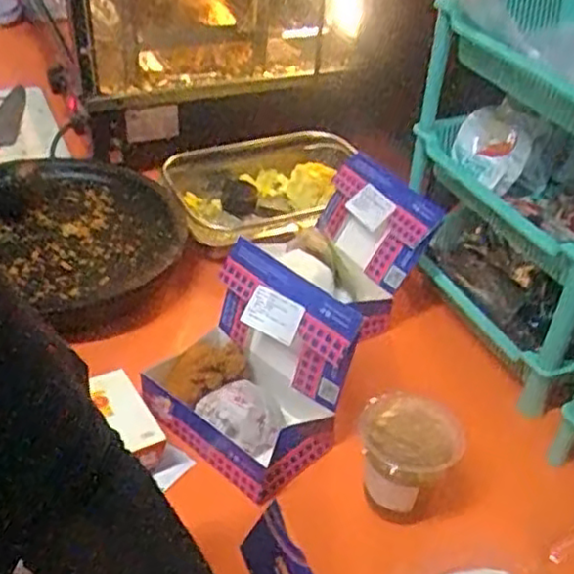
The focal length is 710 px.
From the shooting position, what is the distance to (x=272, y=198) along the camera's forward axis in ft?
3.614

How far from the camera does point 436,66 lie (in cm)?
88.8

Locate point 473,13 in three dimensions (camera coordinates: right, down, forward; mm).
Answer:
(183, -268, 744)

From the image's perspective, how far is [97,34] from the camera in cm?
105.5

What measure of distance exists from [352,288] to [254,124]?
0.367 metres

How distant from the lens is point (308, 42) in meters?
1.161

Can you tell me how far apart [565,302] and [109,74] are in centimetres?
73.6

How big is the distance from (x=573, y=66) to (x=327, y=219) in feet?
1.090

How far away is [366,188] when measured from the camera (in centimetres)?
89.2

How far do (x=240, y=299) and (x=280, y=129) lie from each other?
475 mm

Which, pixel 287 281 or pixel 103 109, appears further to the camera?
pixel 103 109

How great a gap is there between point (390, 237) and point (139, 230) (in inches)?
13.06

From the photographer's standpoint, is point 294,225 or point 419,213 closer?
point 419,213

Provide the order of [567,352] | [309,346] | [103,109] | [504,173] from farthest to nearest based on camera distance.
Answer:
1. [103,109]
2. [504,173]
3. [567,352]
4. [309,346]

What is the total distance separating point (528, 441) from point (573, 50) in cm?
42.3

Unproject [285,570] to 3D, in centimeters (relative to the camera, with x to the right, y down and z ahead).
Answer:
(-0.1, 18.1, 43.4)

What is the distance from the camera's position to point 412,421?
61.1cm

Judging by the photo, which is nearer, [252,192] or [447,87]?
[447,87]

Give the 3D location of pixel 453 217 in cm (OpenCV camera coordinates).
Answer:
(20.2, -8.3, 88.8)

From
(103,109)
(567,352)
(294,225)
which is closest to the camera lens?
(567,352)

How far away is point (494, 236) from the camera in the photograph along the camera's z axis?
34.22 inches

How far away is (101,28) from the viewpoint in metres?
1.054

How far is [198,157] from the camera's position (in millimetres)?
1116
